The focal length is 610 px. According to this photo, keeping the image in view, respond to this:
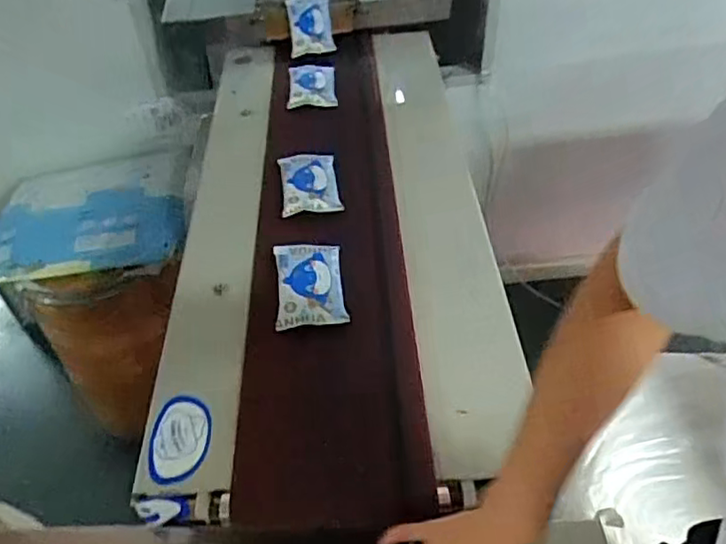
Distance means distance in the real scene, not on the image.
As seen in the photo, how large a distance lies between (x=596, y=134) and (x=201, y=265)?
115.5cm

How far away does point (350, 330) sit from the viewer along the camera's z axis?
752 millimetres

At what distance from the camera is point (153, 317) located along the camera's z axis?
1296 millimetres

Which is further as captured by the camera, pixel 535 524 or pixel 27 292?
pixel 27 292

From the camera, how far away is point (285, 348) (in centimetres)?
75.9

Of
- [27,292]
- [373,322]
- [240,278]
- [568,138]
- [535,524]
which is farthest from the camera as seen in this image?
[568,138]

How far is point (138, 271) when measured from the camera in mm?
1211

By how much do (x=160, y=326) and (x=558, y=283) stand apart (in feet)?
4.045

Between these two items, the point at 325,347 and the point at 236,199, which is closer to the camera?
the point at 325,347

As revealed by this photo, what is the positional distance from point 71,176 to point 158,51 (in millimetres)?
370

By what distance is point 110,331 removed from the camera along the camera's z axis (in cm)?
129.4

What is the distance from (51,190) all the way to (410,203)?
86.8 cm

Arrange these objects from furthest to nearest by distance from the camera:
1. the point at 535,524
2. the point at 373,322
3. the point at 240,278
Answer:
1. the point at 240,278
2. the point at 373,322
3. the point at 535,524

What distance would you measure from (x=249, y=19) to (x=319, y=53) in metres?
0.155

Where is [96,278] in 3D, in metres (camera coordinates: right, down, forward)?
(-0.534, 0.013, 1.191)

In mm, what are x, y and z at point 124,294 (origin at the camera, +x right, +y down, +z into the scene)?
(-489, 46, 1223)

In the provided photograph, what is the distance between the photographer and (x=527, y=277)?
6.356 ft

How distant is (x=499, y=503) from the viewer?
0.489 metres

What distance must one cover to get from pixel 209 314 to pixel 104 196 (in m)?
0.620

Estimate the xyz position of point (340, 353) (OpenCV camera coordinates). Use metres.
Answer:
(-0.029, 0.103, 0.773)

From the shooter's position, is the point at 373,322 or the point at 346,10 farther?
the point at 346,10

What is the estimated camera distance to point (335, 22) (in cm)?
127.8

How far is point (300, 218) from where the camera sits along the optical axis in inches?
34.24
